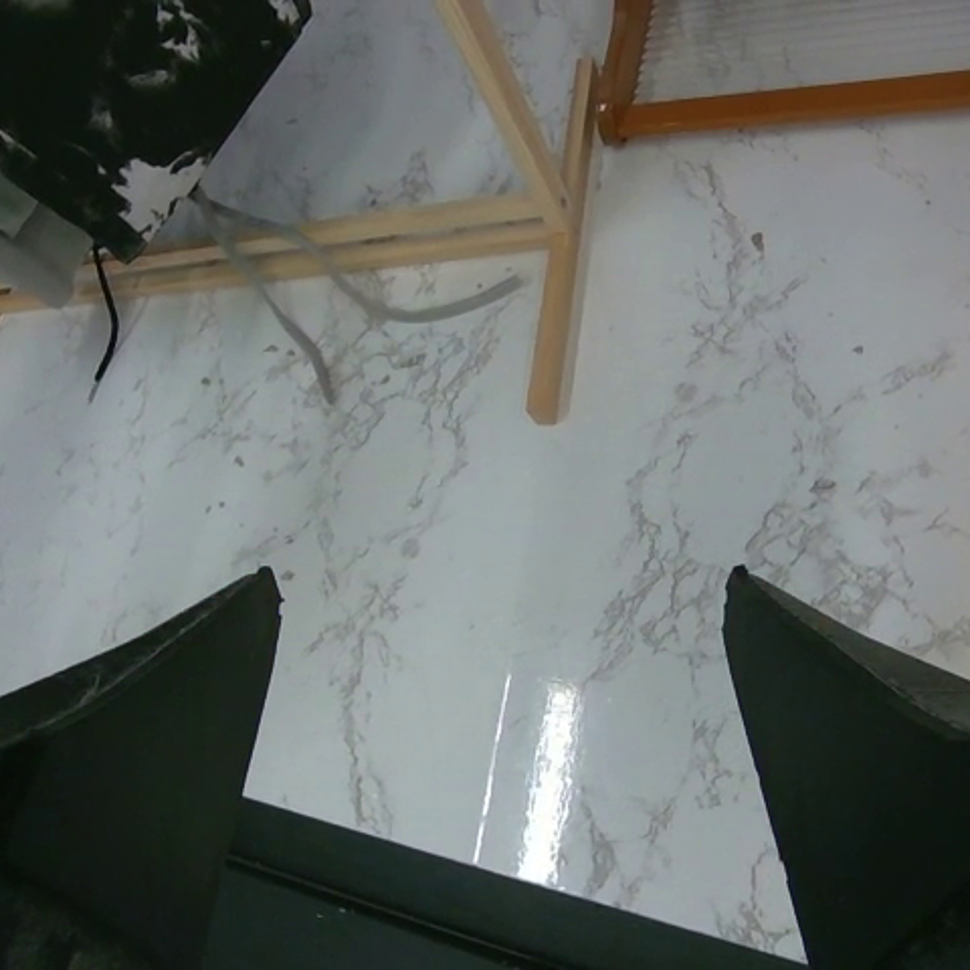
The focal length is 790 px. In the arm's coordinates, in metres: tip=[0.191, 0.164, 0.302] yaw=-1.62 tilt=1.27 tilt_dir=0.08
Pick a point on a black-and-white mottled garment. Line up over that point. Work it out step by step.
Black-and-white mottled garment: at (100, 102)
Going straight down, the gripper lands at: (725, 722)
Gap right in the image ≈ -0.257 m
Gap up in the image ≈ 0.307 m
Image right, in the arm's axes = (cos(yaw), sin(yaw)) = (cos(-1.62), sin(-1.62)) = (-0.049, -0.999)
Image up, in the arm's axes = (-sin(yaw), cos(yaw)) = (0.999, -0.049)
Move = gap right · image right + gap up · image up = -0.257 · (-0.049, -0.999) + 0.307 · (0.999, -0.049) = (0.319, 0.242) m
Goal = tip + move = (0.191, 0.164) + (0.319, 0.242) = (0.510, 0.406) m
Length of the move = √(0.319² + 0.242²) = 0.400 m
Lined up before the move (within 0.02 m)? 0.400 ≥ 0.02, so no
